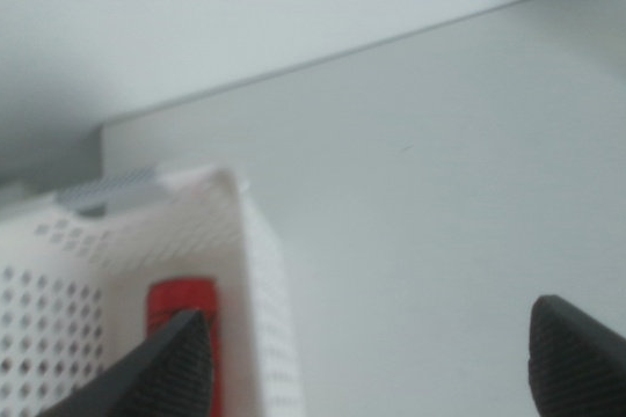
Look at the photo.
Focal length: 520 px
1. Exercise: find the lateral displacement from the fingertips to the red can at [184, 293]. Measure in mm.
Left by 145 mm.
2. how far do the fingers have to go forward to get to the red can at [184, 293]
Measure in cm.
Approximately 27.5 cm.
